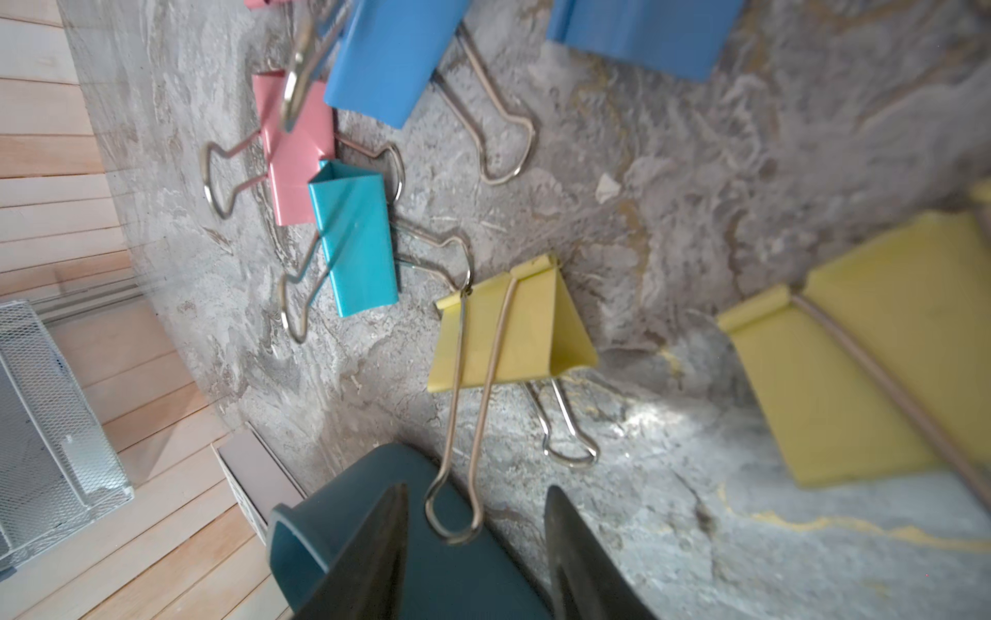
Which is positioned farther from the gripper's fingertips, the teal clip at pixel (354, 236) or the blue clips at pixel (385, 58)? Format: JSON
=> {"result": "blue clips"}
which one's closer to the fingertips, the box at pixel (300, 536) or the yellow clip at pixel (514, 326)? Format: JSON
=> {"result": "yellow clip"}
Direction check: does moving the pink clip at pixel (292, 156) to the yellow clip at pixel (514, 326) mean going left or right in the image? Format: JSON
=> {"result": "right"}
Suppose the gripper extends 130 mm forward. Do the fingertips end up beyond the point level with the pink clip at pixel (292, 156)? Format: JSON
=> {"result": true}
For moving the box at pixel (300, 536) to the pink clip at pixel (292, 156), state the direction in the image: up or down. Format: JSON
=> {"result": "up"}
